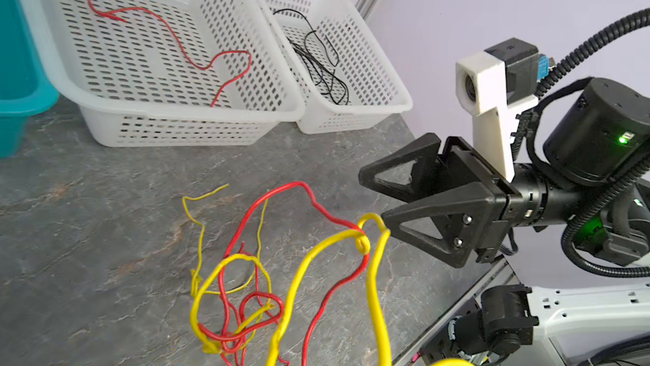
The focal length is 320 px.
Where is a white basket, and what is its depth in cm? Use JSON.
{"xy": [115, 65], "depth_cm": 41.2}
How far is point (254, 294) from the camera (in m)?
0.392
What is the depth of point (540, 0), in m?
0.637
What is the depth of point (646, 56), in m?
0.562
